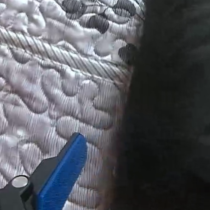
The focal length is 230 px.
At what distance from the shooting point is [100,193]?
168mm

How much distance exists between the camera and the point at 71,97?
0.190m

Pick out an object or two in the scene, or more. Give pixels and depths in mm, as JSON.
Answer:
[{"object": "grey quilted bedspread", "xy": [1, 26], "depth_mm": 185}]

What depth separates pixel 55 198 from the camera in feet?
0.280

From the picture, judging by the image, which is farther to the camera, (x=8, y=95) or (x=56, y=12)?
(x=56, y=12)

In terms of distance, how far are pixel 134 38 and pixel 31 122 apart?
0.119 metres

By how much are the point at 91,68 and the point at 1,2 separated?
4.36 inches

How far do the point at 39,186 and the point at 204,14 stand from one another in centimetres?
14.5

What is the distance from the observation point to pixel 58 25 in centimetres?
20.1

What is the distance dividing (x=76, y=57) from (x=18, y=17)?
0.069 m

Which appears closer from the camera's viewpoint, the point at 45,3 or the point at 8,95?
the point at 8,95

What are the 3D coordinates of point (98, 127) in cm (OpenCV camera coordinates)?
(-0.6, 1.8, 18.7)

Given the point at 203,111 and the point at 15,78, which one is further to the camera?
the point at 15,78

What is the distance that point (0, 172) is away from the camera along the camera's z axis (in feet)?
0.515

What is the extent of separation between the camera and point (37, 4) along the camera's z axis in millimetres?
202

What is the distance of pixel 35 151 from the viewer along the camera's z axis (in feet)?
0.544

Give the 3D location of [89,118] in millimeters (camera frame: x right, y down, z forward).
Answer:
(-13, 11, 187)

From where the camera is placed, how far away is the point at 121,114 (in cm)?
19.4
